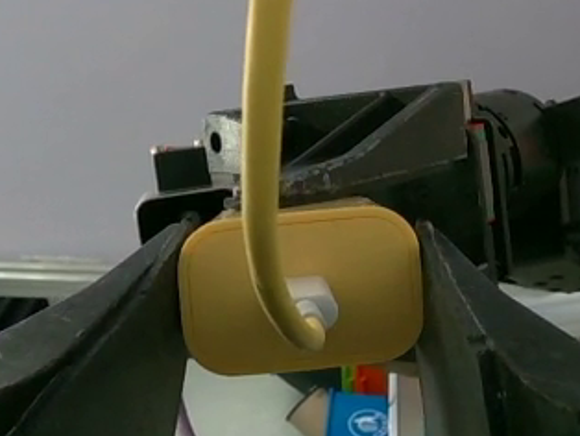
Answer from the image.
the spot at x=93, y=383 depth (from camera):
8.7 cm
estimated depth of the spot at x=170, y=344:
12.2 cm
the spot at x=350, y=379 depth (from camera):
309.2 cm
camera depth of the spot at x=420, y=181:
21.0 cm
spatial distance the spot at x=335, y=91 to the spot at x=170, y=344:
62.2 cm
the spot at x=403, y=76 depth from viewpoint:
70.3 cm
